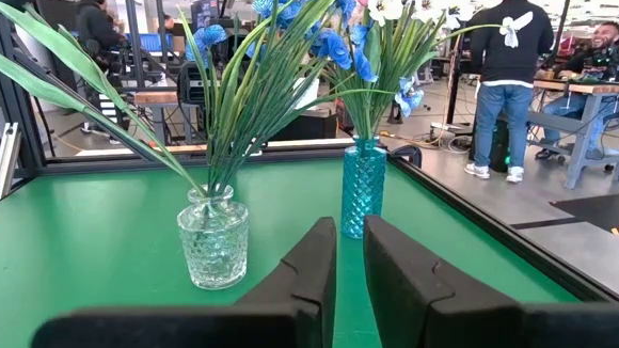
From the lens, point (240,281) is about 0.371 m away.
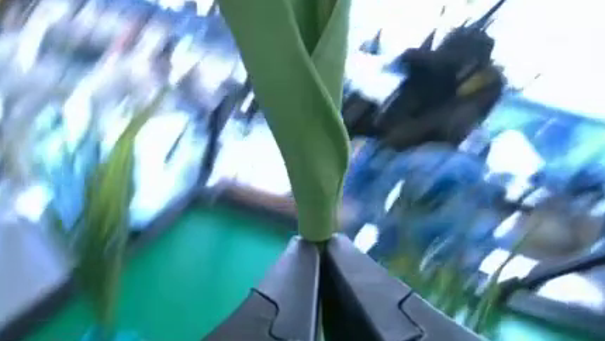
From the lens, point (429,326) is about 0.063 m away.
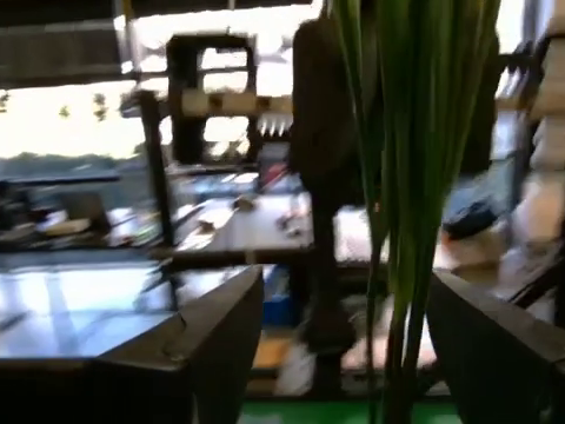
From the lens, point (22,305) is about 3.237 m away.
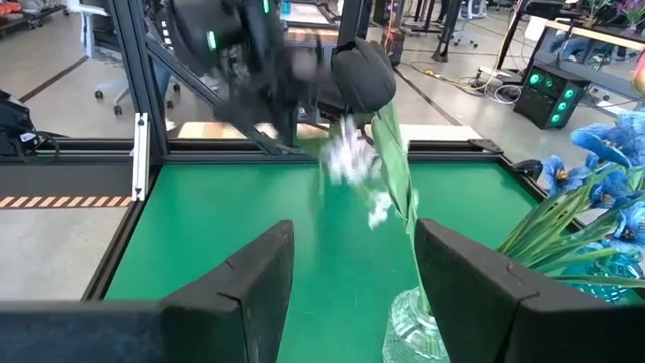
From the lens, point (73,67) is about 3.134 m away.
